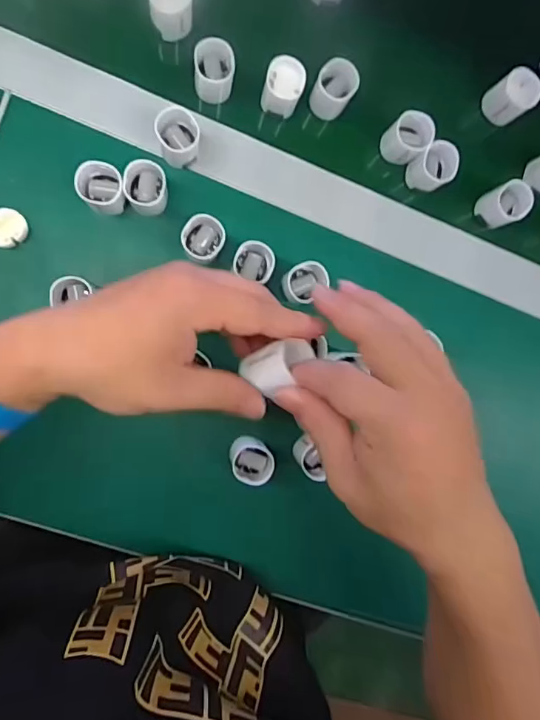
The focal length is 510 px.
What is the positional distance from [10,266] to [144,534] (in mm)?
232

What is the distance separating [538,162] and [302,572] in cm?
39.2

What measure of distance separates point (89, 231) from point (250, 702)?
1.144ft

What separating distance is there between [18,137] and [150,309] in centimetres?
21.7

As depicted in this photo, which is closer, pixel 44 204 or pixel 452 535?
pixel 452 535

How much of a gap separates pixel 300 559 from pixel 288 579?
0.02 meters

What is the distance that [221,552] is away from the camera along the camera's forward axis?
410mm

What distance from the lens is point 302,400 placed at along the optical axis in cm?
27.1

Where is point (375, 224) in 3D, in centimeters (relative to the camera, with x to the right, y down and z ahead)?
(8.8, -11.3, 42.4)

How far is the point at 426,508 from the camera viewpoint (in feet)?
0.82

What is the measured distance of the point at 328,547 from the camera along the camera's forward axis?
426 mm

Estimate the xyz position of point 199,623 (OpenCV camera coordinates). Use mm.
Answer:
(-47, 175, 337)

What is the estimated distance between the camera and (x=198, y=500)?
0.42 meters

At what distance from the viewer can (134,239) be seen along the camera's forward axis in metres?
0.39

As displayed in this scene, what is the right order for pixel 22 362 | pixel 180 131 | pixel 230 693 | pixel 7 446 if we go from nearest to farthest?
pixel 22 362
pixel 230 693
pixel 180 131
pixel 7 446

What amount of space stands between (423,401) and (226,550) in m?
0.24

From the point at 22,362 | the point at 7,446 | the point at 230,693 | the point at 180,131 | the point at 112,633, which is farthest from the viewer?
the point at 7,446

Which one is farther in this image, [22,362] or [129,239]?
[129,239]

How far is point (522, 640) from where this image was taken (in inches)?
11.82

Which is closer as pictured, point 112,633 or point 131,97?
point 112,633

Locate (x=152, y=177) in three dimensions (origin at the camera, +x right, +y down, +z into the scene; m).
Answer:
(-0.085, -0.132, 0.370)

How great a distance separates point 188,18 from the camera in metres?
0.37

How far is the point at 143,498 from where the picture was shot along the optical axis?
0.41 metres
